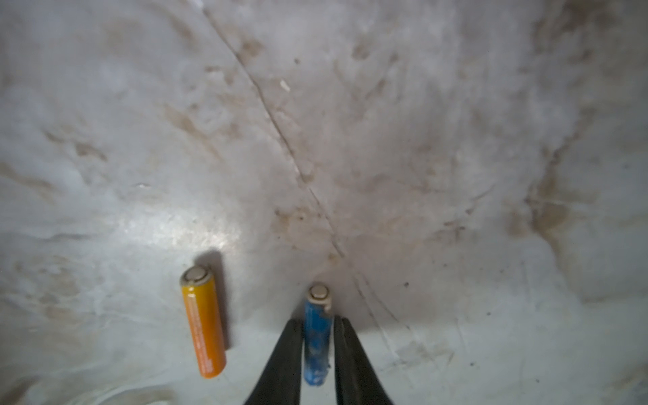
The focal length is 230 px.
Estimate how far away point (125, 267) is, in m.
0.081
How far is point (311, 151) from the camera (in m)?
0.071
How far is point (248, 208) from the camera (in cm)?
7.6
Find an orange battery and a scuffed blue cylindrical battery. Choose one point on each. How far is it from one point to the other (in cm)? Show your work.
Orange battery: pixel (196, 280), depth: about 7.6 cm
Scuffed blue cylindrical battery: pixel (318, 321), depth: about 8.4 cm
Offset across the image: about 4.4 cm
Depth offset = 8.4 - 7.6 = 0.8 cm
Distance = sqrt(offset across the image^2 + depth offset^2) = sqrt(4.4^2 + 0.8^2) = 4.5 cm
